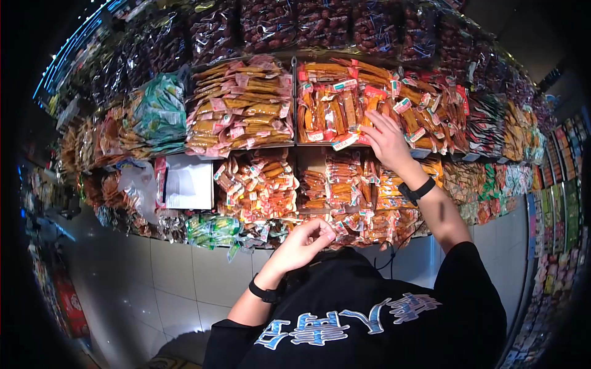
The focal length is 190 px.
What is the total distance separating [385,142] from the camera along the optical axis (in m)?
0.383

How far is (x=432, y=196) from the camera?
355mm

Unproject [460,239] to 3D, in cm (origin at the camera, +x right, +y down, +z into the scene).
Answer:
(33.5, 12.3, 30.1)

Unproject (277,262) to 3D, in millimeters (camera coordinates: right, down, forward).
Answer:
(-56, 147, 327)

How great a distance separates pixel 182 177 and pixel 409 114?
76.6cm

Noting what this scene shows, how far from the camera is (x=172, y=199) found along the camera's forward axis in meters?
0.582

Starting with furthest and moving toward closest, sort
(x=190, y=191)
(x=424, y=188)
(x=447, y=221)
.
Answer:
1. (x=190, y=191)
2. (x=424, y=188)
3. (x=447, y=221)

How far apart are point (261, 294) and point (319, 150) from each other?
0.617 m

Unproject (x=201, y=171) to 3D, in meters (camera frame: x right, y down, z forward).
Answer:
(-0.372, -0.040, 0.590)

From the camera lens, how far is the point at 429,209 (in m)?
0.356

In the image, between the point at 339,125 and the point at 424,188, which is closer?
the point at 424,188

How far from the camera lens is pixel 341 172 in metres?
0.712

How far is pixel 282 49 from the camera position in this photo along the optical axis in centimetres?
40.0

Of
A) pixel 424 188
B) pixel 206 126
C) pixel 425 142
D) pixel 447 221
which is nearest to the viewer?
pixel 447 221

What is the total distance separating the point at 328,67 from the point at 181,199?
0.650 meters

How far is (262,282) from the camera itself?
12.74 inches

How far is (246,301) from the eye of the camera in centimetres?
31.8

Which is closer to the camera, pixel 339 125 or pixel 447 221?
pixel 447 221

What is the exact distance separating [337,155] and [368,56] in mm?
375

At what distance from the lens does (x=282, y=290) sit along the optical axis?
1.139 ft

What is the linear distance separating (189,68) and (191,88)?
0.064 m

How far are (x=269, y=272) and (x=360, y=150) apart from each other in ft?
1.712
